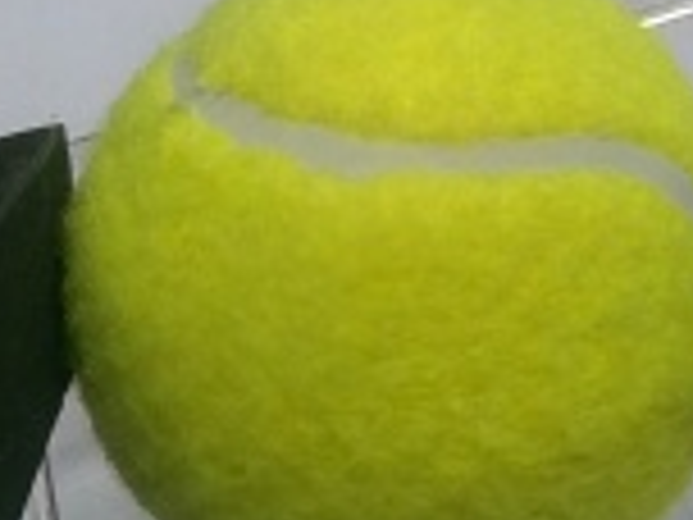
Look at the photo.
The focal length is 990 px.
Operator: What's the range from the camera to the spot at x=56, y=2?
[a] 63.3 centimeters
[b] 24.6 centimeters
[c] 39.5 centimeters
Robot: b
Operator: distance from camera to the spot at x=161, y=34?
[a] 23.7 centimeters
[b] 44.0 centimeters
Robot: a
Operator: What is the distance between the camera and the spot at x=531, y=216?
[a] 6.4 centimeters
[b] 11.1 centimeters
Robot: a
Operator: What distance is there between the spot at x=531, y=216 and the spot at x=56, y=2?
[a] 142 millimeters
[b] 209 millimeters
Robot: b
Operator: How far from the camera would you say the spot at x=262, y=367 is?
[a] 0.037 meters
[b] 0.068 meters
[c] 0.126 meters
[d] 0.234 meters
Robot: b
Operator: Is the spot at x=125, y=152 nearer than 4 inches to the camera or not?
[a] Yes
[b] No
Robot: a
